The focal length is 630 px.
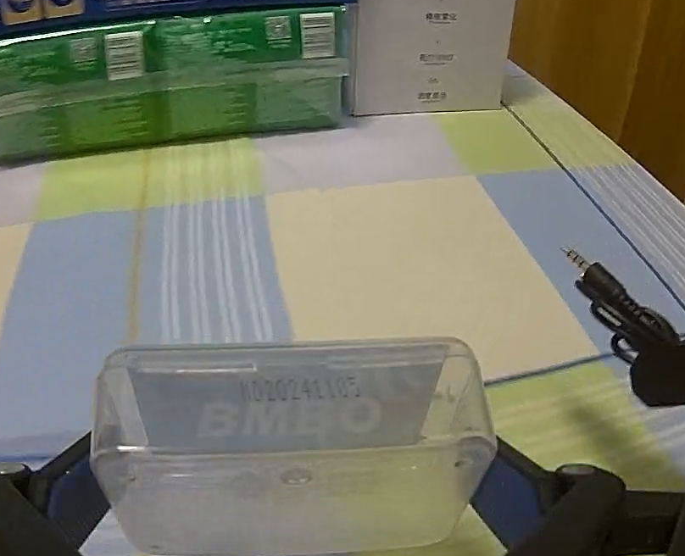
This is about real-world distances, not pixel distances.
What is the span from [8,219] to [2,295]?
2.96 inches

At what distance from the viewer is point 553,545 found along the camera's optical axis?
0.250ft

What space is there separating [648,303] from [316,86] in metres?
0.26

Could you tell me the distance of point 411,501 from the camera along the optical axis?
0.12 m

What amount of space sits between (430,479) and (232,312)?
0.20 metres

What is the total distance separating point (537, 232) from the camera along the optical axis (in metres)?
0.37

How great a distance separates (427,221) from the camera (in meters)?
0.38

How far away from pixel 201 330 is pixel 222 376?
0.595 ft

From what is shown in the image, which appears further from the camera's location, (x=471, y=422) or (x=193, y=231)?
(x=193, y=231)

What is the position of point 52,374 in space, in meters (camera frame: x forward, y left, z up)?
(0.266, 0.132, -0.044)

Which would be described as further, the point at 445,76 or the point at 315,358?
the point at 445,76

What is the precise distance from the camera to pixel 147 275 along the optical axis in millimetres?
324

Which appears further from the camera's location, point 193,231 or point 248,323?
point 193,231

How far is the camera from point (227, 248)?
1.129ft

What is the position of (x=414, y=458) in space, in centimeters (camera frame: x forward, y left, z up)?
(11.6, -1.4, -3.4)

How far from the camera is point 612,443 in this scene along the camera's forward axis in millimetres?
254

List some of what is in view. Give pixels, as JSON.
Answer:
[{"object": "clear plastic case", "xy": [294, 443]}, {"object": "black cable", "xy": [616, 295]}]

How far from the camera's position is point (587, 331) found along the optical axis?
30.9 cm
